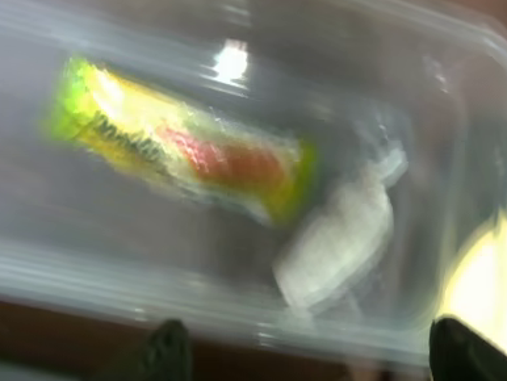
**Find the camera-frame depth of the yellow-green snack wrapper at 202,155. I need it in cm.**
24 centimetres, roughly.

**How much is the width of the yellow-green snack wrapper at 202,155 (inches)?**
I'd estimate 2 inches.

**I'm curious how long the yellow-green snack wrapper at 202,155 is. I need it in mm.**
That's around 146 millimetres.

